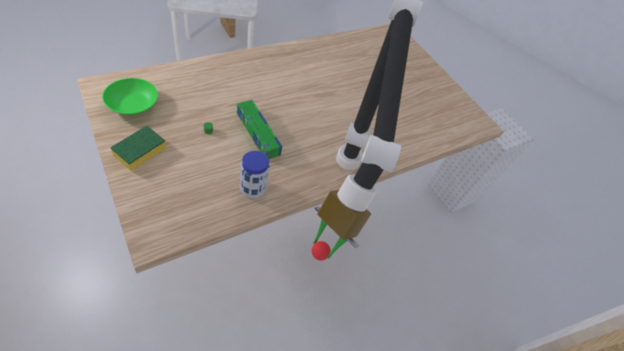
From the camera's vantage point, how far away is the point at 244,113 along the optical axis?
1.128 m

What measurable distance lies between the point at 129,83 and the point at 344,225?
0.790m

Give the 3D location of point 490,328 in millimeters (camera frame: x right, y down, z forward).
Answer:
(774, 662, 1713)

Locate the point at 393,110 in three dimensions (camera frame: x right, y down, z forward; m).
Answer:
(0.155, -0.125, 0.758)

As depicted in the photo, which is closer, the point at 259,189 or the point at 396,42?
the point at 396,42

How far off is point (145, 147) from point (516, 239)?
5.989ft

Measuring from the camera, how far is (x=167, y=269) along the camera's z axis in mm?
1622

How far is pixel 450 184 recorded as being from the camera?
1984 millimetres

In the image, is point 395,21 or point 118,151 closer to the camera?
point 395,21

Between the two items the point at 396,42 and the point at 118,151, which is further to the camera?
the point at 118,151

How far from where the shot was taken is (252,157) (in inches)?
37.22

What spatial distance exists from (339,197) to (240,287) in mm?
1015

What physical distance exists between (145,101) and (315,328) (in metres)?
1.062

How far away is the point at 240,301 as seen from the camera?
159.7 cm

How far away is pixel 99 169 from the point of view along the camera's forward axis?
1.843 m

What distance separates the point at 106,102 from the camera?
108.3cm

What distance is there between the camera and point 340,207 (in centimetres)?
77.6

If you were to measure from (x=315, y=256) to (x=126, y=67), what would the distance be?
1956mm

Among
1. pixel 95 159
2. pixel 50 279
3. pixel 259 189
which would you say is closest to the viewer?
pixel 259 189

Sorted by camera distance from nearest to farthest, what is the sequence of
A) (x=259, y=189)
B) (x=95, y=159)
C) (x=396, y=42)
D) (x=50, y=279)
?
(x=396, y=42) → (x=259, y=189) → (x=50, y=279) → (x=95, y=159)

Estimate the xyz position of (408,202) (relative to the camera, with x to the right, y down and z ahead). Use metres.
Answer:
(0.498, 0.138, 2.040)

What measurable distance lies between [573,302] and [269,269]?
1.435 m

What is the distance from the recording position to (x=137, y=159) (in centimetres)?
99.4
